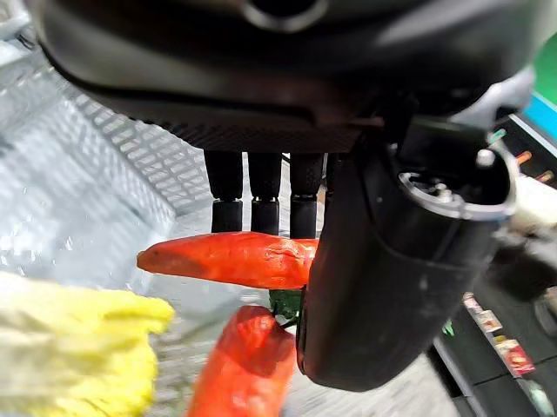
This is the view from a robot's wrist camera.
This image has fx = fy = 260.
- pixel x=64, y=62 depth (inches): 2
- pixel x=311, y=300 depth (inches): 3
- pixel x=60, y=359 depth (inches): 7
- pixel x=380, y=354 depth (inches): 3
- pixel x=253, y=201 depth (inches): 6
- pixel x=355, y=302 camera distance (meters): 0.07
